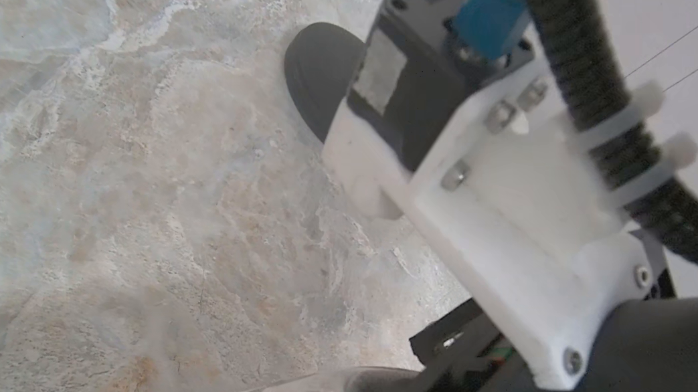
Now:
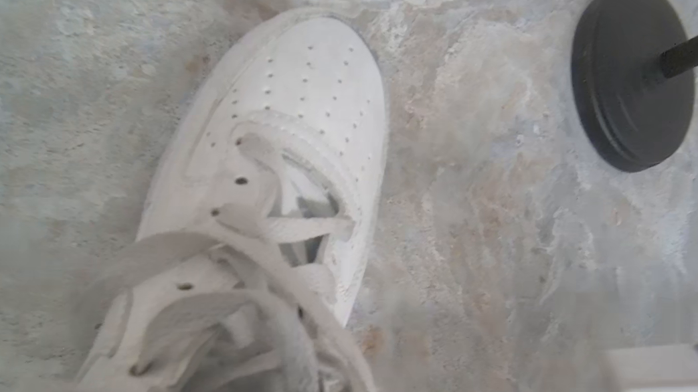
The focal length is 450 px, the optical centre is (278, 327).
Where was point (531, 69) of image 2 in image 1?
[251, 95]
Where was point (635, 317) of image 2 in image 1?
[427, 288]
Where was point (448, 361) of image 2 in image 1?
[245, 373]
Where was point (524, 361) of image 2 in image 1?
[331, 353]
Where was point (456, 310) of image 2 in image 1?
[238, 319]
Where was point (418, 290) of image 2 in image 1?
[187, 308]
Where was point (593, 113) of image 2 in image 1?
[320, 123]
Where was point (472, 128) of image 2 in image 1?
[205, 148]
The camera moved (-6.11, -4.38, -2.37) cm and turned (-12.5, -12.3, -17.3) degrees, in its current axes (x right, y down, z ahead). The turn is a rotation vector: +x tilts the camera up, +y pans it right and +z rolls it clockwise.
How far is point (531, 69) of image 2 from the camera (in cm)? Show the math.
Match in image 1: (251, 95)
Lens distortion: small, but non-square pixels can throw off triangulation
Estimated depth ~ 27.2 cm
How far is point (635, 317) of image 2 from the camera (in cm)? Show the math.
Match in image 1: (427, 288)
Lens distortion: small
With the camera's turn undone = (427, 288) rotated by (12.5, 12.3, 17.3) degrees = (573, 247)
Shift in y = 247 - 317 = -70 px
Pixels from centre = 247 - 327 = -80 px
Depth = (focal length * move down - pixels from centre * move ahead) / shift = (450 * (-4.38) - (-80) * (-2.37)) / (-70) = (-1971 - 189.6) / (-70) = -2160.6 / (-70) = 30.9 cm
